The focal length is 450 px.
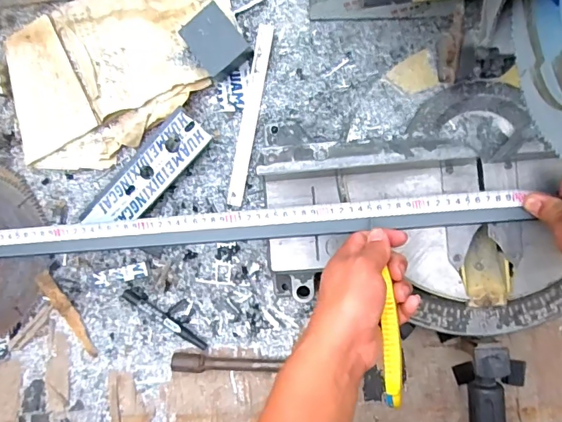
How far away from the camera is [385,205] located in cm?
47.6

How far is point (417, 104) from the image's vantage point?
0.51 meters

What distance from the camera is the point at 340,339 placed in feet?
1.19

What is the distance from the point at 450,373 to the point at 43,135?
2.097 feet

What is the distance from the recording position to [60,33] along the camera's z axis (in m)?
0.64

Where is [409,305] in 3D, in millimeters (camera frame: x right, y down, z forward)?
(123, 90, 431)

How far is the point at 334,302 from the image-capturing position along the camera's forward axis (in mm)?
380

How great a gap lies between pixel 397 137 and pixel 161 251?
13.61 inches

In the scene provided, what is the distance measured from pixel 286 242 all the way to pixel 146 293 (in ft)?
0.74

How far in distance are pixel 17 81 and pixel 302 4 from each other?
421 mm

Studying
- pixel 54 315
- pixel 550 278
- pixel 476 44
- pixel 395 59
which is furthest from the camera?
pixel 54 315

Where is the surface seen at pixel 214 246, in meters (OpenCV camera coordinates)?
(-0.089, 0.048, 0.606)

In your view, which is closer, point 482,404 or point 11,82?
point 482,404

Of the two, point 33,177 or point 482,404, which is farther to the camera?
point 33,177

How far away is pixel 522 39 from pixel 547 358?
38.9cm

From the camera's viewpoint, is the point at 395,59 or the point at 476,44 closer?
the point at 476,44

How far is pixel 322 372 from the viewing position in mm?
354

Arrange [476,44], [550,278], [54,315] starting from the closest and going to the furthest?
[476,44] < [550,278] < [54,315]

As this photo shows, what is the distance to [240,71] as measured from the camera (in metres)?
0.61

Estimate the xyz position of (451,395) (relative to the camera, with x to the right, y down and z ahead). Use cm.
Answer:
(21.1, 22.7, 55.8)

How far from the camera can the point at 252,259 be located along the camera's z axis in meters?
0.60

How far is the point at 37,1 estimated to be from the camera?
26.39 inches

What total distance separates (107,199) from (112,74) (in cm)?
17.3
